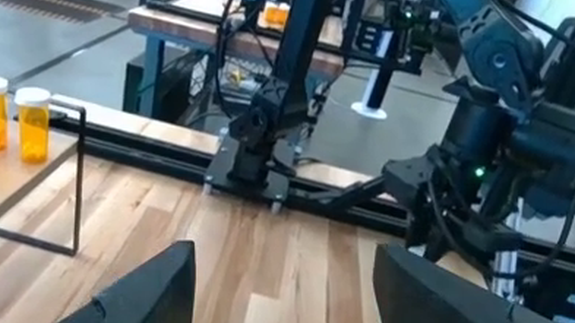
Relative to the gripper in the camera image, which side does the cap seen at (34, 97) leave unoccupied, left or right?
right

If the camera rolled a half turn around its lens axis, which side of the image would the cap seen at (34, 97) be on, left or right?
right

